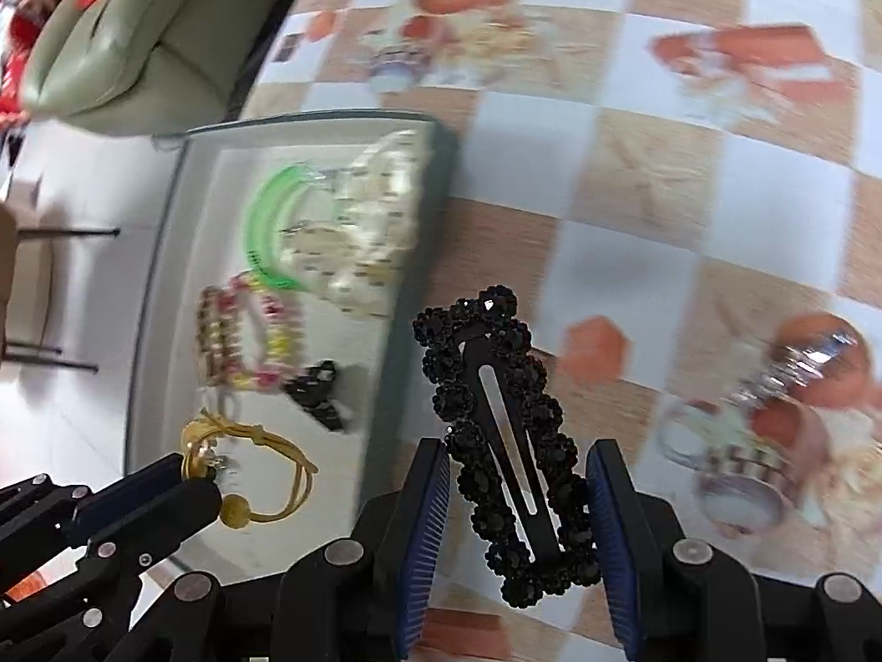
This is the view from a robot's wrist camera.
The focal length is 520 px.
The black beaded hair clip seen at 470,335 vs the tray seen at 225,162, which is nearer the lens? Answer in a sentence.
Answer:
The nearer to the camera, of the black beaded hair clip seen at 470,335 and the tray seen at 225,162, is the black beaded hair clip.
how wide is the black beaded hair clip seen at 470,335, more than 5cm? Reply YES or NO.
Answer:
NO
